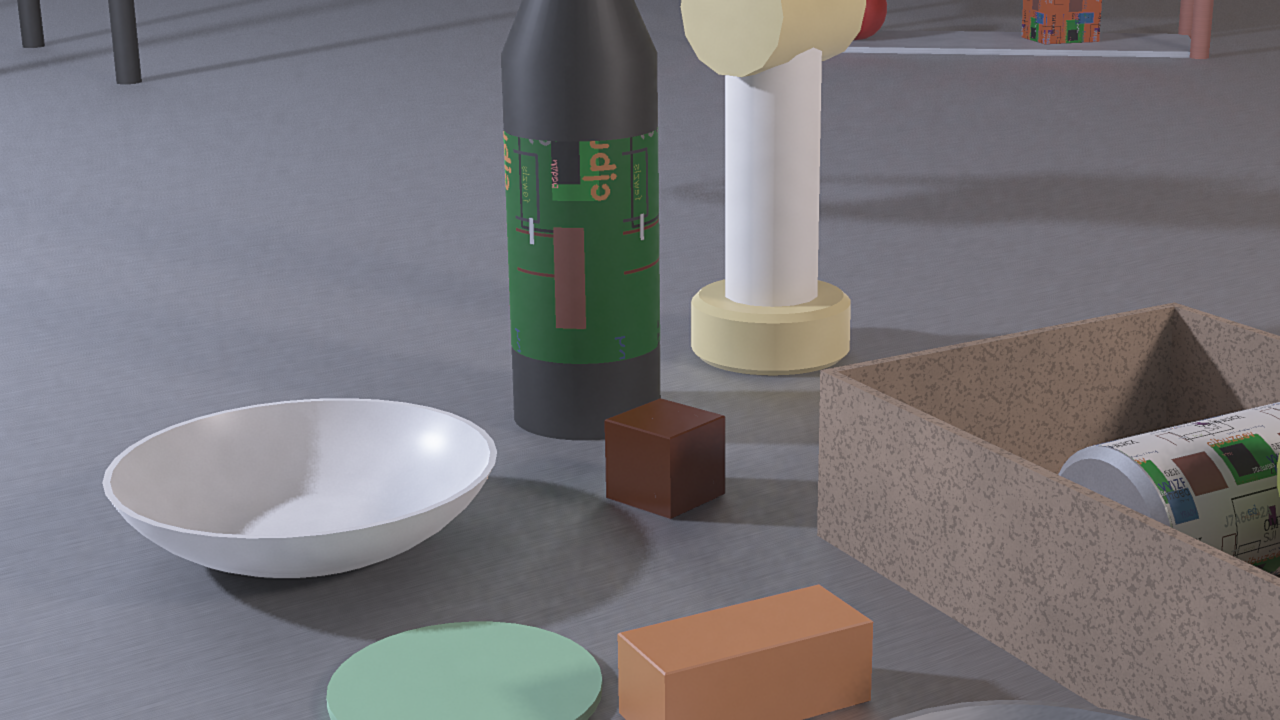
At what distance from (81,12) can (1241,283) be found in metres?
2.020

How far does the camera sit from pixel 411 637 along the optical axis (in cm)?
67.2

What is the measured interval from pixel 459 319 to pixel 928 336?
28.4 centimetres

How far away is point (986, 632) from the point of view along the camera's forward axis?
0.673m

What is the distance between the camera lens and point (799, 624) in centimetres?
61.6

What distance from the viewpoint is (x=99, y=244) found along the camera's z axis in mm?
1286

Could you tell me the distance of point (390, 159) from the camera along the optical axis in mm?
1571

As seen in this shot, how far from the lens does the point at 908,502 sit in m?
0.704

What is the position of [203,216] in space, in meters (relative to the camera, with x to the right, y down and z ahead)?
(-0.335, -0.110, 1.367)

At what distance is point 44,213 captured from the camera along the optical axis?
138.4cm

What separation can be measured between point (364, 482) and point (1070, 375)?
1.067 feet

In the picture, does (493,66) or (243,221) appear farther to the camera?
(493,66)

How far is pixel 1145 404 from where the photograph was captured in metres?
0.838

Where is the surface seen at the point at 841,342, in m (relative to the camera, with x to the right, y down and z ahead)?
(0.112, -0.010, 0.991)

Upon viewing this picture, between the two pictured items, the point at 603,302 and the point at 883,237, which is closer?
the point at 603,302

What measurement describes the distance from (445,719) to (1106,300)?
636 mm

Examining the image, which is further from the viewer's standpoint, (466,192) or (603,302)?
(466,192)
